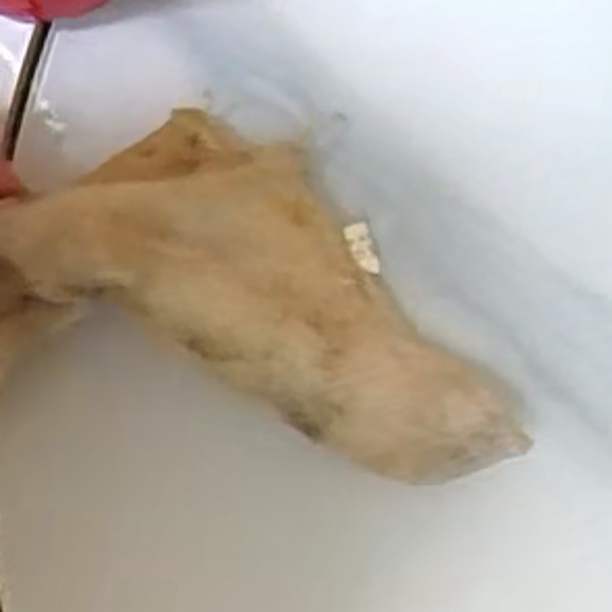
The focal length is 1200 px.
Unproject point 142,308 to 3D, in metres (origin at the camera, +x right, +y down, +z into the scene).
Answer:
(-0.050, 0.001, 0.366)

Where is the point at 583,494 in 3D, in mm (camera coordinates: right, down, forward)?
(89, 61, 386)

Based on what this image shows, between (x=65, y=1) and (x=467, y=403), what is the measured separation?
0.21 metres

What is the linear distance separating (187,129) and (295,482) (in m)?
0.14

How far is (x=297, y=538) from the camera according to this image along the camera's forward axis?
1.268 ft

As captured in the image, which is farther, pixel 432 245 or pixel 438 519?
pixel 432 245

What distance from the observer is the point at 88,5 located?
45.7 cm

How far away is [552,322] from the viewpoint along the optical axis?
42.0 cm

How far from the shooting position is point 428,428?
37.4 centimetres

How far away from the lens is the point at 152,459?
1.292 feet

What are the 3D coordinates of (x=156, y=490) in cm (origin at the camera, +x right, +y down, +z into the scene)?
(-4.9, 6.0, 39.3)

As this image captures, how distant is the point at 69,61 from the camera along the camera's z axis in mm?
479

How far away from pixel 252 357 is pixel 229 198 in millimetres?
57

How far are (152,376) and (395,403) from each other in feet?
0.27

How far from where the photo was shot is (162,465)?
0.39m

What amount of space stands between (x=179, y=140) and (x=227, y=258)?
0.235 feet

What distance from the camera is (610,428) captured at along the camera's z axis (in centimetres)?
39.8

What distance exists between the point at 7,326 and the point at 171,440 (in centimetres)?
6.6

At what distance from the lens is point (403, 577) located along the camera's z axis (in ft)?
1.24
